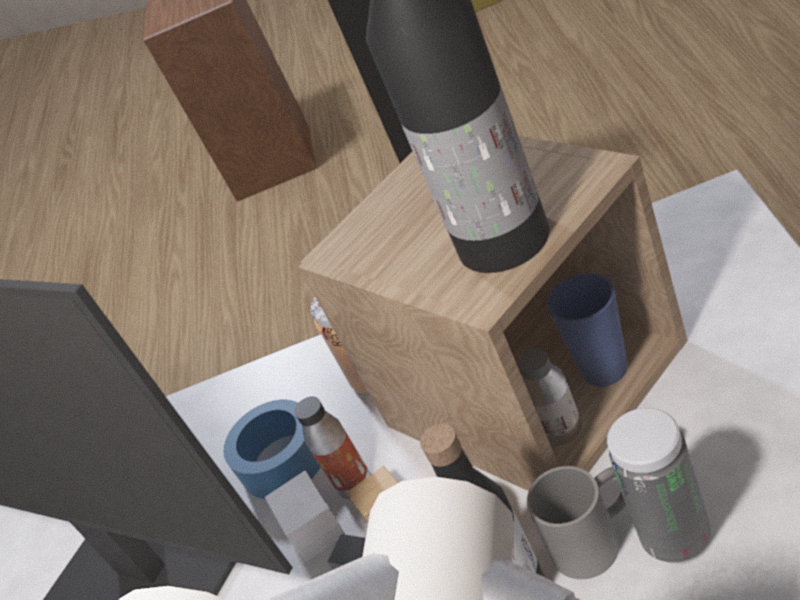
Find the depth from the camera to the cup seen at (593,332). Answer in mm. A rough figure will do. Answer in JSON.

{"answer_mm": 1056}

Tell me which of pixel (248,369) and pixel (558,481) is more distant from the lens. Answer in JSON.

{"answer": "pixel (248,369)"}

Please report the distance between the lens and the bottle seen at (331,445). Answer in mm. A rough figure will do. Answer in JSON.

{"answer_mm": 1097}

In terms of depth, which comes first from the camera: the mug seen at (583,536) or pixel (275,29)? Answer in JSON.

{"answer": "mug seen at (583,536)"}

